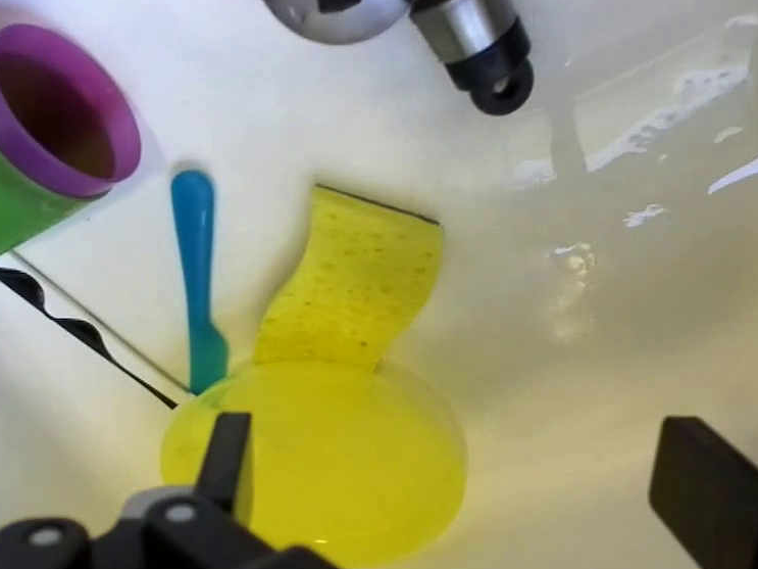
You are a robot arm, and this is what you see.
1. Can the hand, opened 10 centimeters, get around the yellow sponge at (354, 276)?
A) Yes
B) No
A
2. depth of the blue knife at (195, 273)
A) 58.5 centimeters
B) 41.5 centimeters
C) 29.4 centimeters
B
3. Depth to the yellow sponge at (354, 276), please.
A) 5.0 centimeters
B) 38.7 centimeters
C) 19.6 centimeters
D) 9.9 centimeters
B
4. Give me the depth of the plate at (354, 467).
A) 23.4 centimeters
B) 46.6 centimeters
B
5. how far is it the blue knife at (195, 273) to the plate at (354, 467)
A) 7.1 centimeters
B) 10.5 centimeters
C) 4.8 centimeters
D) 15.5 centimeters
D
